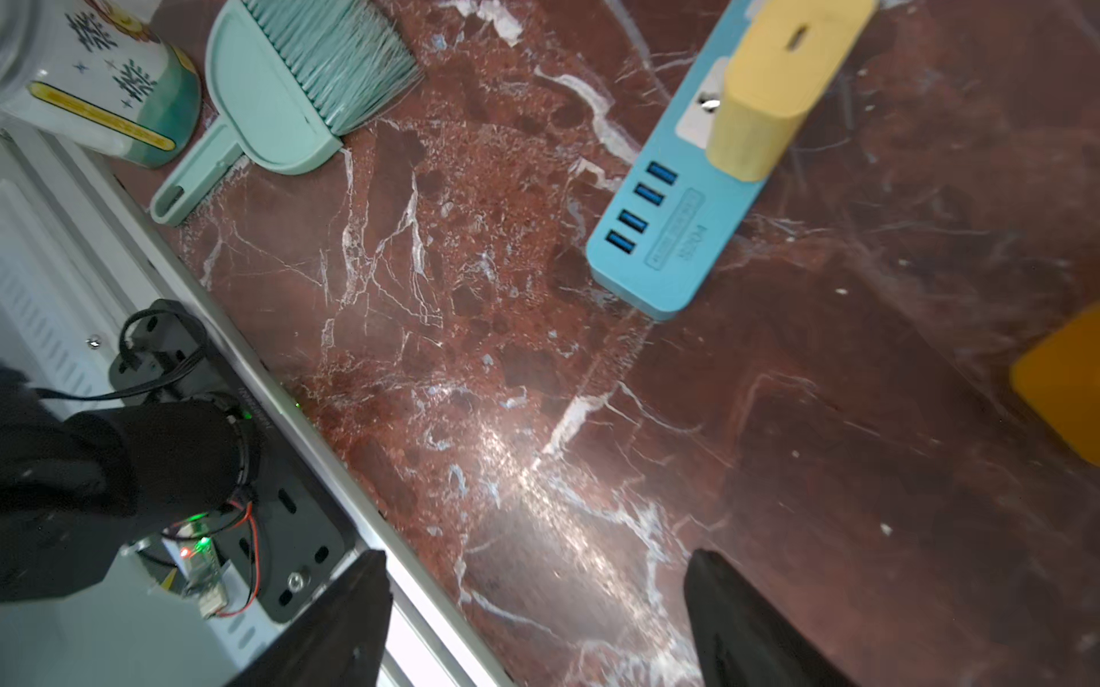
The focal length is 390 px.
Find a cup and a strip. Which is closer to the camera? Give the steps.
Cup: at (101, 83), depth ≈ 21.4 cm
Strip: at (655, 239), depth ≈ 16.2 cm
Compare the depths: 16.2 < 21.4
Closer: strip
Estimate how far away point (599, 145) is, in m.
0.198
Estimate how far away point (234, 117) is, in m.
0.244
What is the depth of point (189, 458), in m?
0.195
